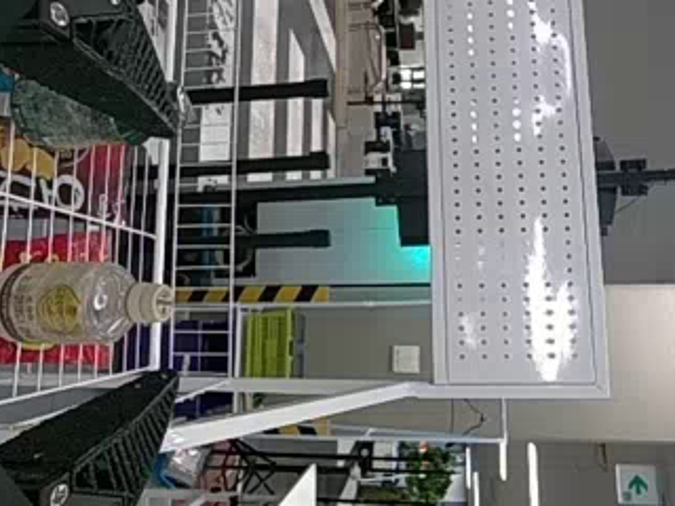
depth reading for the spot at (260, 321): 1.96 meters.
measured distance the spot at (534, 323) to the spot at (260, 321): 1.57 meters.
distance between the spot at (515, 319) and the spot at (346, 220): 1.88 meters.
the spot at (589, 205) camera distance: 0.51 meters.
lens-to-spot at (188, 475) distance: 2.14 meters.
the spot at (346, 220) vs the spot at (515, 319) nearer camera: The spot at (515, 319).
